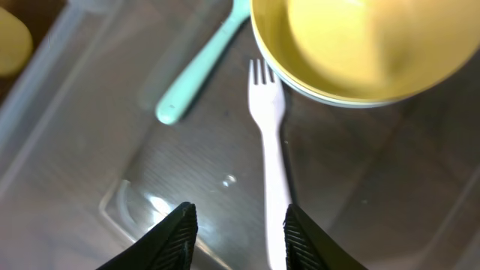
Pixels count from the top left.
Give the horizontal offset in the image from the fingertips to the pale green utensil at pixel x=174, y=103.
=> left 2.0 inches
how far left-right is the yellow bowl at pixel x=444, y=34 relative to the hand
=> right 4.3 inches
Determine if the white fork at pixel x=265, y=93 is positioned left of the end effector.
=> no
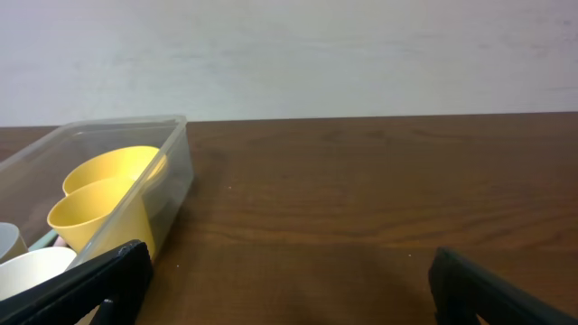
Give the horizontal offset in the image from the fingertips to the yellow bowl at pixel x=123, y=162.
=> left 8.7 inches
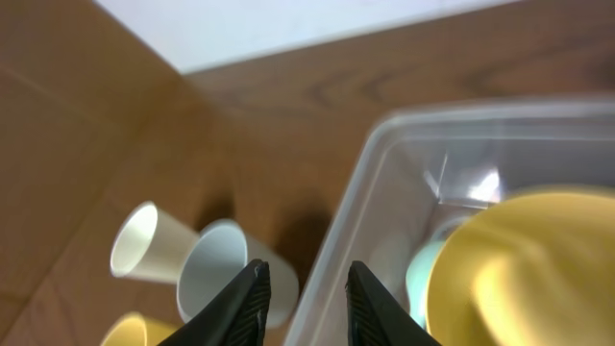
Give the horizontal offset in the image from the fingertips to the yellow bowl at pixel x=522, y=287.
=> right 4.4 inches
